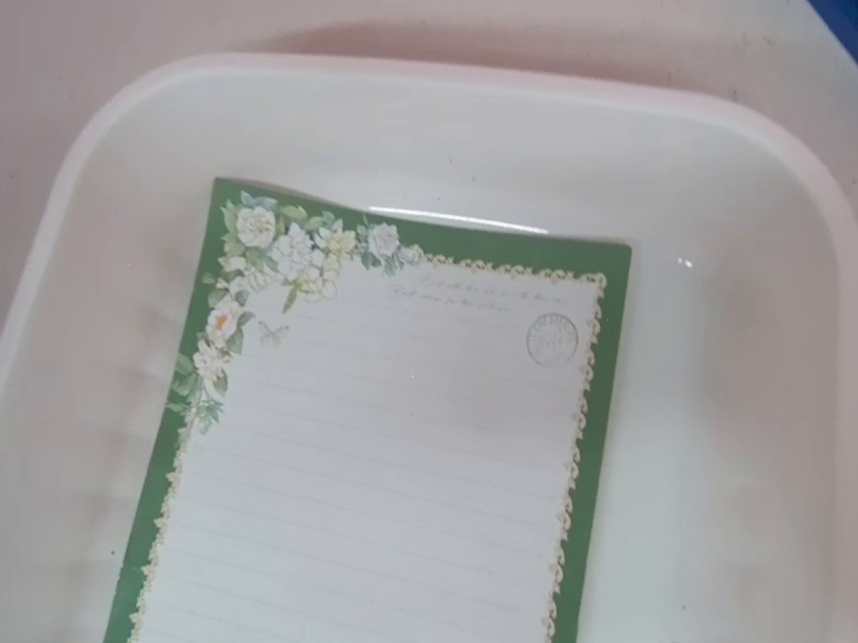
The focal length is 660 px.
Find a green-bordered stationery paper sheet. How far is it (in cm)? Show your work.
Pixel: (370, 486)
Edge pixels: (131, 534), (577, 607)
Apparent size = √((577 - 131)² + (607 - 534)²) = 452 px
Physical size ≈ 17.4 cm
Distance from the camera = focal length × physical size / apparent size = 660 × 17.4 / 452 = 25.4 cm
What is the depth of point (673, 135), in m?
0.201
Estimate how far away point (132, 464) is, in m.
0.259
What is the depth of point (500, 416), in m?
0.251
